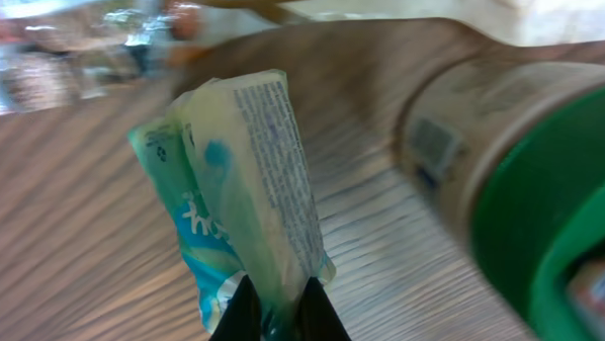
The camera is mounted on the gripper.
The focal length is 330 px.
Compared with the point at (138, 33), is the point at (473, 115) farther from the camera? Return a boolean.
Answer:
False
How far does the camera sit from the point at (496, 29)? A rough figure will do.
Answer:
~13 cm.
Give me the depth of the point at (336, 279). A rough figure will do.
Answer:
~17 cm.
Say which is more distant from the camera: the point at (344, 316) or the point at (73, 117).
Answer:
The point at (344, 316).
